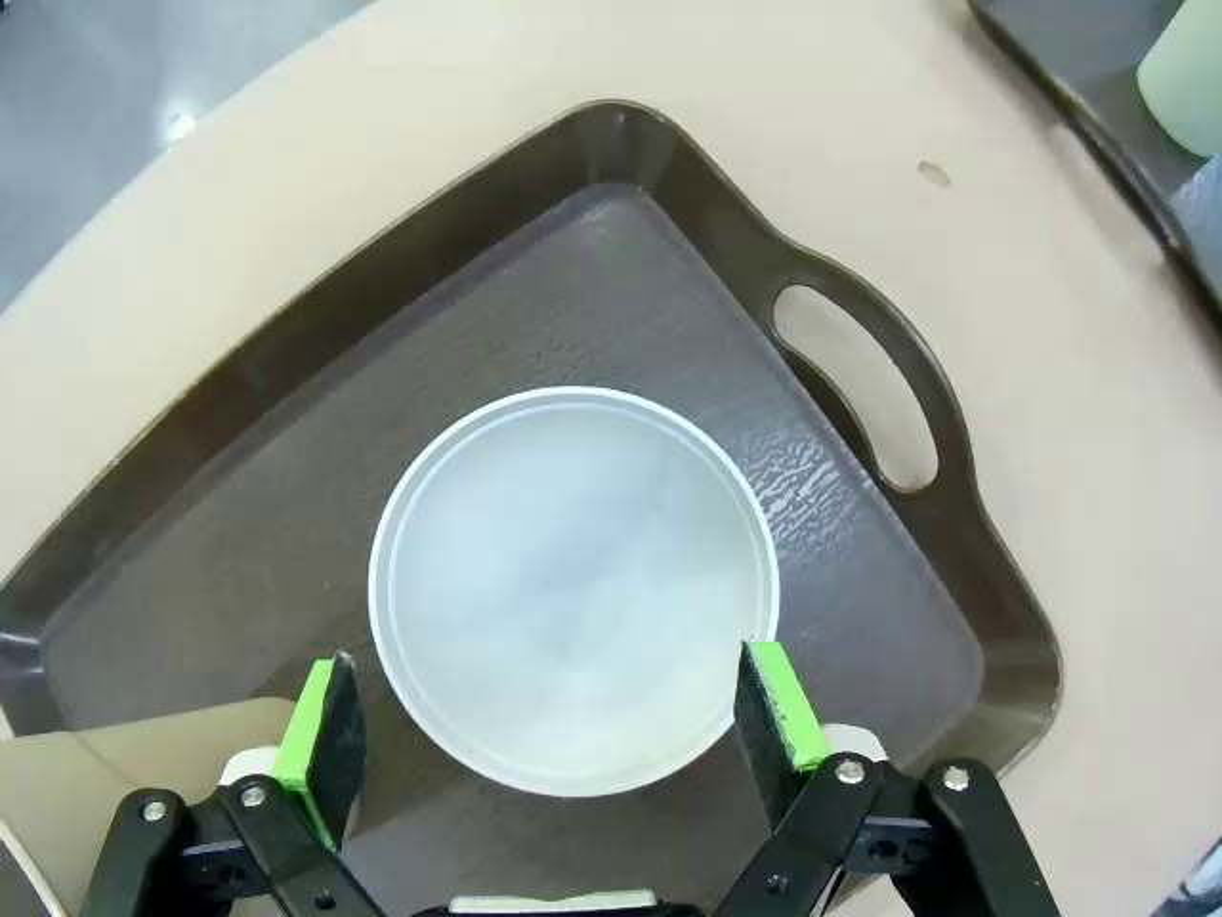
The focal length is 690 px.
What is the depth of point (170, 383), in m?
0.262
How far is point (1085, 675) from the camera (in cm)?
22.6
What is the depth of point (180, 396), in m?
0.229
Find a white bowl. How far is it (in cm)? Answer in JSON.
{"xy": [575, 581], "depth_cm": 22.1}
